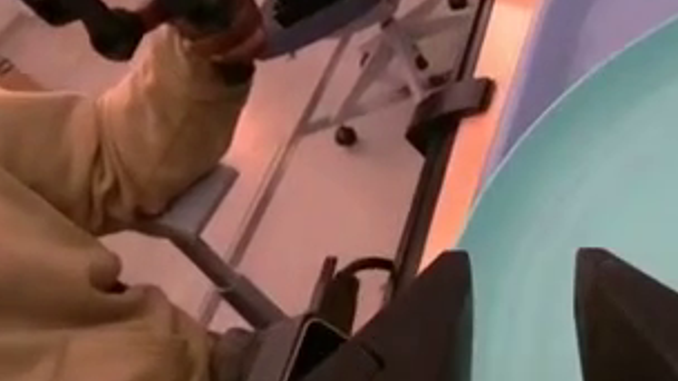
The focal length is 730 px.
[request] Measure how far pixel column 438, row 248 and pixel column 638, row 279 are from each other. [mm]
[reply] I'd say 269 millimetres.
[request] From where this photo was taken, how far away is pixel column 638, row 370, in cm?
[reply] It's about 7.5 centimetres away.
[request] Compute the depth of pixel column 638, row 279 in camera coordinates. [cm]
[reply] About 8.8 centimetres.
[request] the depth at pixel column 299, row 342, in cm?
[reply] Close to 29.2 centimetres.
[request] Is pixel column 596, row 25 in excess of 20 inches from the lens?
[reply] no
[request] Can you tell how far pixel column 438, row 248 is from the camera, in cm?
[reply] It's 35.7 centimetres away.
